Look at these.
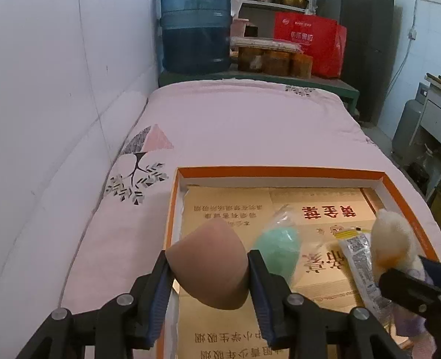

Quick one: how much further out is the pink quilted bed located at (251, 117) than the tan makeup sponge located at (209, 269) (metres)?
around 0.351 m
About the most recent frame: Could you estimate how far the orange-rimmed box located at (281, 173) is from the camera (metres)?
around 0.266 m
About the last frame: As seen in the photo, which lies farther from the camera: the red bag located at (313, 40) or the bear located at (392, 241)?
the red bag
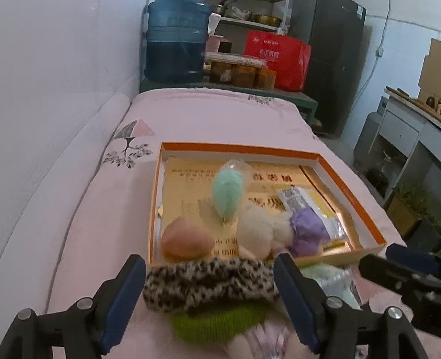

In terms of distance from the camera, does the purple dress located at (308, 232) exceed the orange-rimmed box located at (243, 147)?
no
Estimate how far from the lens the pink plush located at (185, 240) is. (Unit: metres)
around 0.206 m
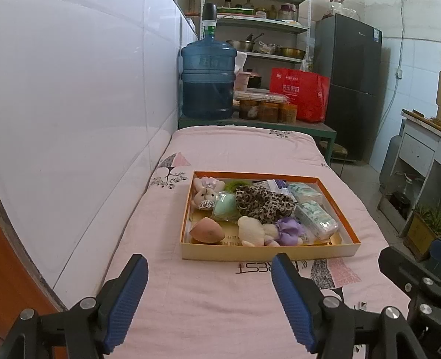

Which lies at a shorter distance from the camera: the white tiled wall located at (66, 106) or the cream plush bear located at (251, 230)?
the white tiled wall
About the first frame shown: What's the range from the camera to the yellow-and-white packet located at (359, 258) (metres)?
around 0.181 m
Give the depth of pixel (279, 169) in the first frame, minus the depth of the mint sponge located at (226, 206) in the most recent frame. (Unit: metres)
-0.125 m
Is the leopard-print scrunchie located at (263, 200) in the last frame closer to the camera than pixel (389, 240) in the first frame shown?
no
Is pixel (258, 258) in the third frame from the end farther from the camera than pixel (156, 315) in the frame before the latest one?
no
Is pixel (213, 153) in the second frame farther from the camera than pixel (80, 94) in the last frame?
yes
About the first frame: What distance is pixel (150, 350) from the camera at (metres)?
around 0.132 m
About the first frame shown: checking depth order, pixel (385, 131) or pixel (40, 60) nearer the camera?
pixel (40, 60)
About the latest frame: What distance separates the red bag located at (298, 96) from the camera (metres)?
around 1.124 m
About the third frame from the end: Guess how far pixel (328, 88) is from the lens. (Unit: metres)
around 0.774 m
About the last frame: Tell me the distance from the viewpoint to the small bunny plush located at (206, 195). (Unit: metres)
around 0.415 m
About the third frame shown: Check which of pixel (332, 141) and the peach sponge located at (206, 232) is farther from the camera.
pixel (332, 141)
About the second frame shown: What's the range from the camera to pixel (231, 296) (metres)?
around 0.160 m
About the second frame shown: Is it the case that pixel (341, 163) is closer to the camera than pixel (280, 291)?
no
